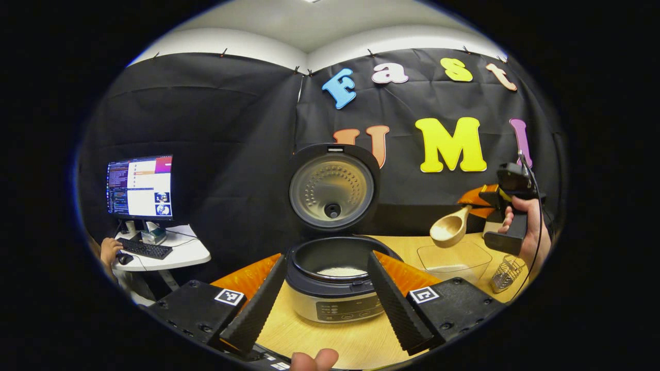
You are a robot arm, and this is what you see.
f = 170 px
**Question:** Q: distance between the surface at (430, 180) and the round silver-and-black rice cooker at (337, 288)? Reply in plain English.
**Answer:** Close to 64.0 centimeters.

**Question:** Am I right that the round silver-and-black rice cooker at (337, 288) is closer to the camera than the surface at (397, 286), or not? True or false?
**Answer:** false

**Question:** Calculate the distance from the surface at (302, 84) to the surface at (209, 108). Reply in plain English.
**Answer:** About 74.1 centimeters.

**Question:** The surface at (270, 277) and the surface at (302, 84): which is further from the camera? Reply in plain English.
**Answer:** It would be the surface at (302, 84).

